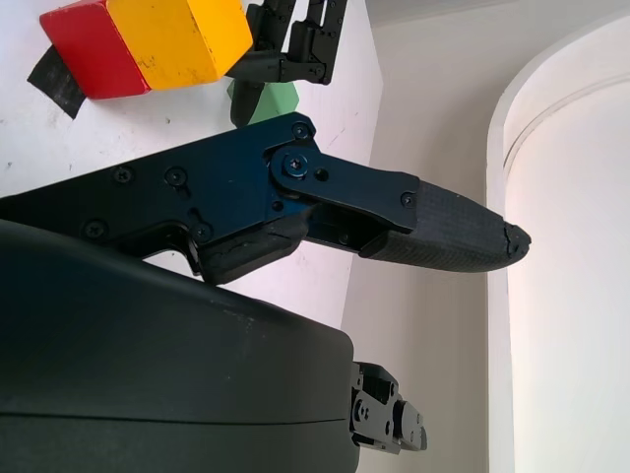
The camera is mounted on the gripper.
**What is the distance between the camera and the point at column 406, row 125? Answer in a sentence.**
That's 25.1 in.

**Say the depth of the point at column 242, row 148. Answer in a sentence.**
It's 3.2 in away.

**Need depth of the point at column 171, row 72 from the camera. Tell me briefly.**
Roughly 6.5 in.

